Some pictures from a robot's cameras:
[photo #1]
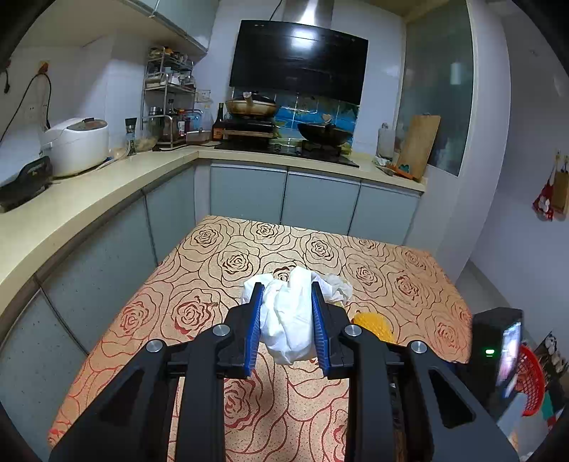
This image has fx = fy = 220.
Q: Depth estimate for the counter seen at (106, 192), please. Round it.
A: ~37 cm.
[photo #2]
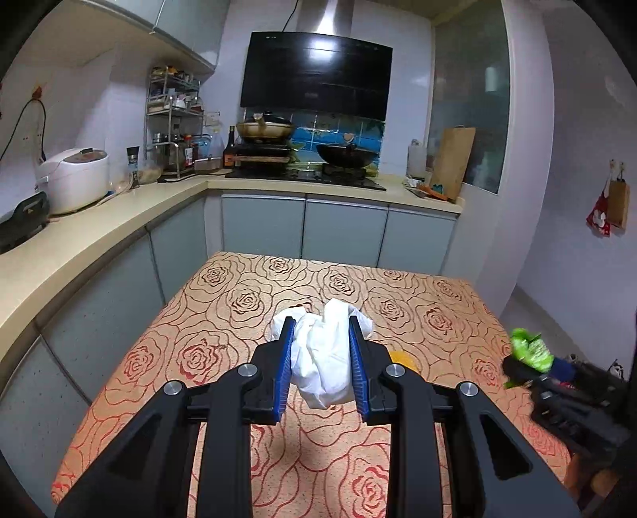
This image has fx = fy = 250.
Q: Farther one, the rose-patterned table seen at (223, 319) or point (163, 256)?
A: Point (163, 256).
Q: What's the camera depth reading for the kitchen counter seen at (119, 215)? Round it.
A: ~47 cm.
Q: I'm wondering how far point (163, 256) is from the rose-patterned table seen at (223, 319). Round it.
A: ~44 cm.
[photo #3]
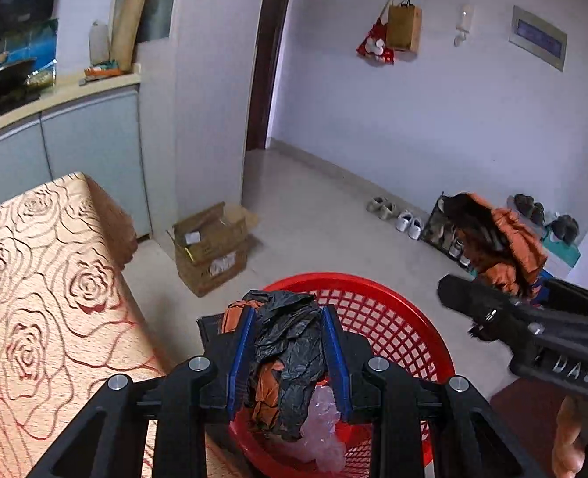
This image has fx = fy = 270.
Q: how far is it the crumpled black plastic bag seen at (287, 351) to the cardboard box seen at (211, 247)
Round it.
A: ~87 cm.
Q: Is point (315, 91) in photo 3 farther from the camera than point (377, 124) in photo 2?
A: Yep.
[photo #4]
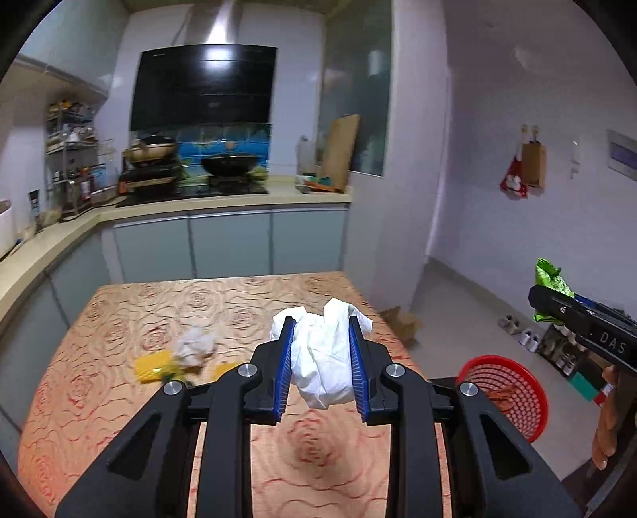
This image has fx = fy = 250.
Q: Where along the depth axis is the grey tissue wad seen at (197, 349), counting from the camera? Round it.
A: ~30 cm.
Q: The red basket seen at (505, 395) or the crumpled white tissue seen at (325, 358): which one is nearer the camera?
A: The crumpled white tissue.
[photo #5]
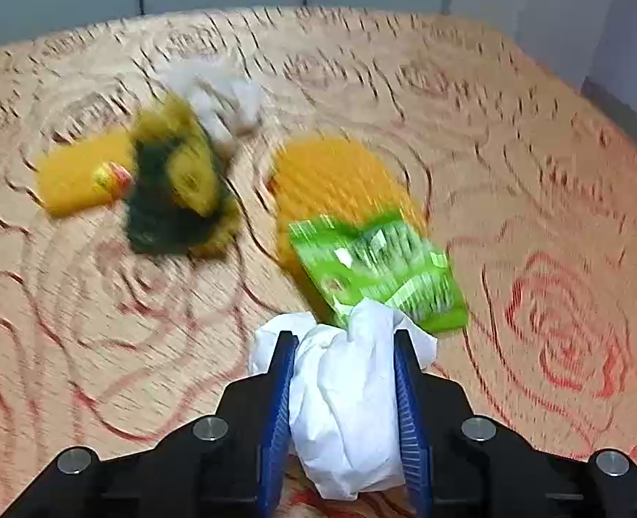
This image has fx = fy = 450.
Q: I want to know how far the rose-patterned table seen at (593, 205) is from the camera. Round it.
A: ~24 cm.
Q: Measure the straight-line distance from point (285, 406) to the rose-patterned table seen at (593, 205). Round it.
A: ~24 cm.
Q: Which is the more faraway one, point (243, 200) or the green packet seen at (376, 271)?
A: Point (243, 200).
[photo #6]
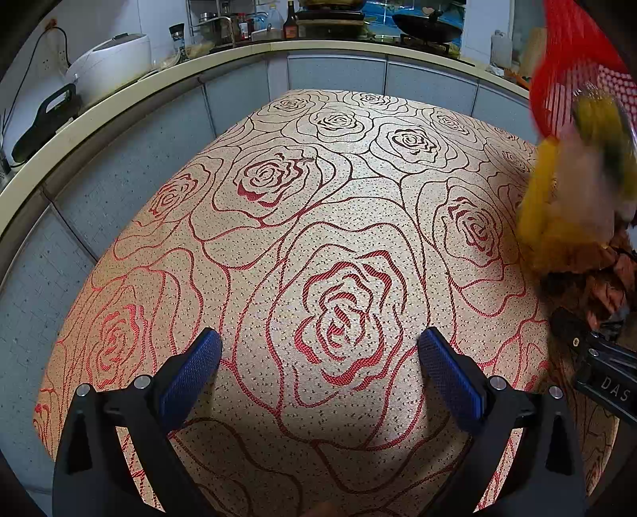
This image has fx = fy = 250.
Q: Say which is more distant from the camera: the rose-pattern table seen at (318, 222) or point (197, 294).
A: The rose-pattern table seen at (318, 222).
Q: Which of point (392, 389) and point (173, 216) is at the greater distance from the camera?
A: Point (173, 216).
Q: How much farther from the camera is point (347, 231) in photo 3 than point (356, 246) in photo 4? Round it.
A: 35 cm.
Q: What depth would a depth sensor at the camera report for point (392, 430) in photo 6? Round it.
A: ~9 cm.
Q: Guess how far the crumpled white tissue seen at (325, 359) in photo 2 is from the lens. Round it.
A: ~10 cm.
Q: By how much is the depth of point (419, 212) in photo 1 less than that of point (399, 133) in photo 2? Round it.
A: 32 cm.
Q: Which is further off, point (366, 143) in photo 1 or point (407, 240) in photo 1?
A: Point (366, 143) in photo 1.
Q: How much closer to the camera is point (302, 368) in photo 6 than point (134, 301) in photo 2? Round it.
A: 39 cm.
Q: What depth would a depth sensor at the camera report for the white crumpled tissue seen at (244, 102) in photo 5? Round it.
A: ~25 cm.
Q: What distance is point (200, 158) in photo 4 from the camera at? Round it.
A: ~128 cm.
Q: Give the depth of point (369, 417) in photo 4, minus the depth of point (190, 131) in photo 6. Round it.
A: -37 cm.
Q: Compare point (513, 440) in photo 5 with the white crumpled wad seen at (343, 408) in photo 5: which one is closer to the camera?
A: Point (513, 440) in photo 5.
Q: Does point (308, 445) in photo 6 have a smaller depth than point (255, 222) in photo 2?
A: Yep.
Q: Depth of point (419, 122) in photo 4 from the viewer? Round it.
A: ~83 cm.
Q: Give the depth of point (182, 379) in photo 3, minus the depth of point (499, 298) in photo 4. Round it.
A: -162 cm.
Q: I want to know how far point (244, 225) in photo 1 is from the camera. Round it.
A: ~55 cm.
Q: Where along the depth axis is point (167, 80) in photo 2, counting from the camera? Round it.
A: ~75 cm.
